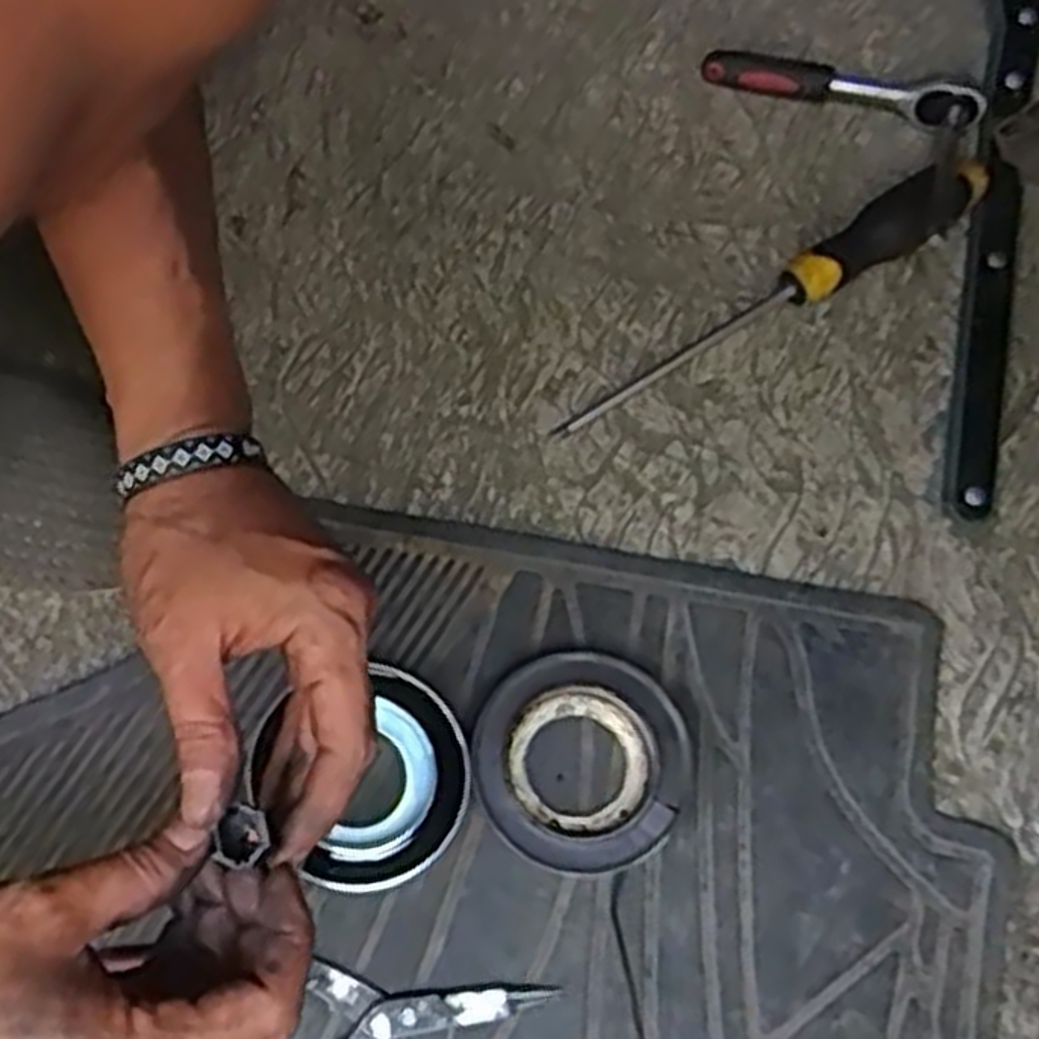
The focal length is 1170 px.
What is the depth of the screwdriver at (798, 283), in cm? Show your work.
Edge pixels: (569, 434), (970, 160)
Actual size across the line of sight ≈ 23.8 cm
Apparent size = √((970 − 569)² + (434 − 160)²) = 486 px
Depth = focal length × actual size ÷ apparent size = 1170 × 23.8 ÷ 486 = 57.3 cm
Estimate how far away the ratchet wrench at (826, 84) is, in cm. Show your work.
Edge pixels: (699, 70), (986, 110)
Actual size across the line of sight ≈ 15.2 cm
Apparent size = √((986 − 699)² + (110 − 70)²) = 290 px
Depth = focal length × actual size ÷ apparent size = 1170 × 15.2 ÷ 290 = 61.3 cm
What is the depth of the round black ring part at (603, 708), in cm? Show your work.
Edge pixels: (581, 649), (581, 875)
Actual size across the line of sight ≈ 10.0 cm
Apparent size = 875 − 649 = 226 px
Depth = focal length × actual size ÷ apparent size = 1170 × 10.0 ÷ 226 = 51.8 cm
